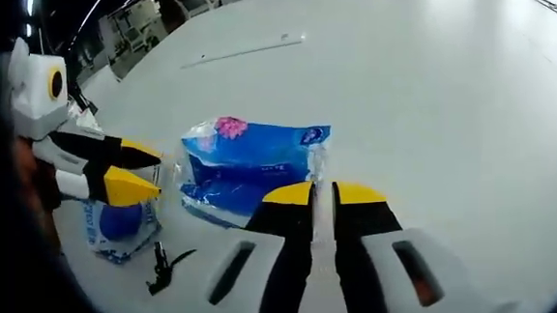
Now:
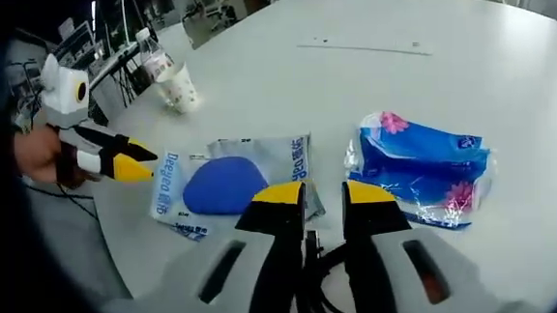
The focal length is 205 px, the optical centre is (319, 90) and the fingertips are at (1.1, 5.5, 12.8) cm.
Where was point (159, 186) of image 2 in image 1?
[86, 222]
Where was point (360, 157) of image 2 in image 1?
[189, 170]
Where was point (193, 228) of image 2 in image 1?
[109, 251]
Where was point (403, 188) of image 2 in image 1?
[221, 197]
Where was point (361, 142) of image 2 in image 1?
[187, 154]
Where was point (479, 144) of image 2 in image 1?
[326, 135]
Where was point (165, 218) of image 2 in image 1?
[95, 247]
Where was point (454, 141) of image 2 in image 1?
[299, 136]
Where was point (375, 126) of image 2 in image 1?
[208, 134]
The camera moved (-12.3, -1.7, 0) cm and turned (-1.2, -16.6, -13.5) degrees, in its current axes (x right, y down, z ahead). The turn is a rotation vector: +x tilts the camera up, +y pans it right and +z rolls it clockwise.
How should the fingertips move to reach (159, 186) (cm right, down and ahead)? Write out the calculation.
Same point in image 1: (86, 222)
Lens distortion: too large to triangulate
Depth by eye: about 18.0 cm
Right of the camera: about -20.6 cm
Down from the camera: about 12.5 cm
From the fingertips = (right, down, depth) - fingertips = (-20.6, 12.5, 18.0) - (1.1, 5.5, 12.8) = (-21.7, 7.0, 5.2) cm
Would closing now pinch that exact spot? no
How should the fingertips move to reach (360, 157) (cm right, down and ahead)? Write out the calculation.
Same point in image 1: (189, 170)
Lens distortion: too large to triangulate
Depth by eye: about 18.2 cm
Right of the camera: about 3.9 cm
Down from the camera: about 6.4 cm
From the fingertips = (right, down, depth) - fingertips = (3.9, 6.4, 18.2) - (1.1, 5.5, 12.8) = (2.8, 0.9, 5.4) cm
Would closing now pinch that exact spot? no
